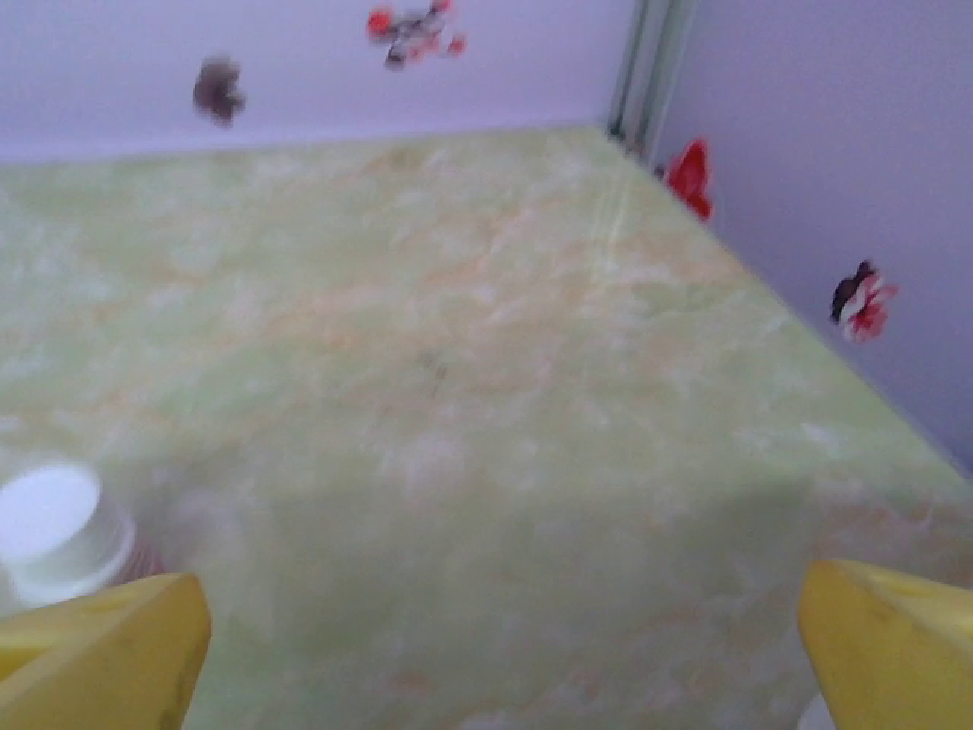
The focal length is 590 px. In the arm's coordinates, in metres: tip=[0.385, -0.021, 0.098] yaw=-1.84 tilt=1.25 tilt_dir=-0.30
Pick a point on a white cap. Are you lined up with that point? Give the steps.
White cap: at (53, 533)
Going straight down, the gripper lands: below the image
Gap right in the image ≈ -0.099 m
Gap up in the image ≈ 0.030 m
Image right, in the arm's axes = (cos(yaw), sin(yaw)) = (cos(-1.84), sin(-1.84)) = (-0.266, -0.964)
Image up, in the arm's axes = (-sin(yaw), cos(yaw)) = (0.964, -0.266)
Move = gap right × image right + gap up × image up = -0.099 × (-0.266, -0.964) + 0.030 × (0.964, -0.266) = (0.055, 0.087) m
New position = tip + move = (0.385, -0.021) + (0.055, 0.087) = (0.440, 0.066) m
Length of the move = √(0.055² + 0.087²) = 0.103 m
Lined up (within 0.02 m)? 0.103 ≥ 0.02, so no
